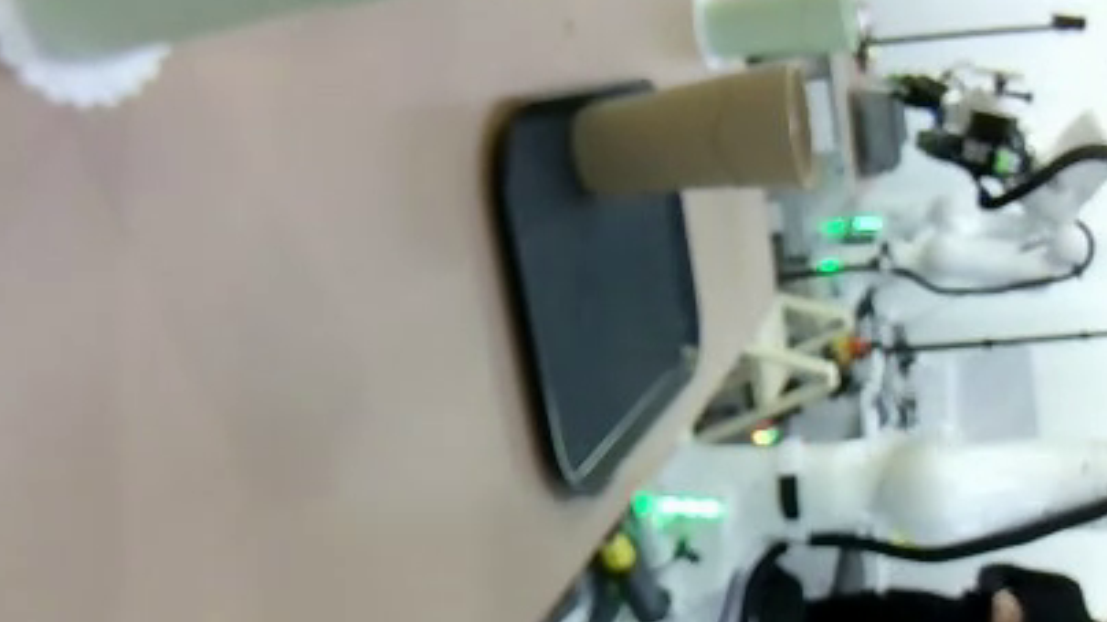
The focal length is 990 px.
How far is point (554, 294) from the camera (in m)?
0.629
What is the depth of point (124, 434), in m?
0.324
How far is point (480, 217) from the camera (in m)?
0.570
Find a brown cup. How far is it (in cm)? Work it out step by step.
Pixel: (735, 130)
Edge pixels: (691, 85), (693, 186)
Apparent span = √((693 − 691)² + (186 − 85)²) = 101 px
Physical span ≈ 6.2 cm
Distance = focal length × physical span / apparent span = 990 × 6.2 / 101 = 60.8 cm
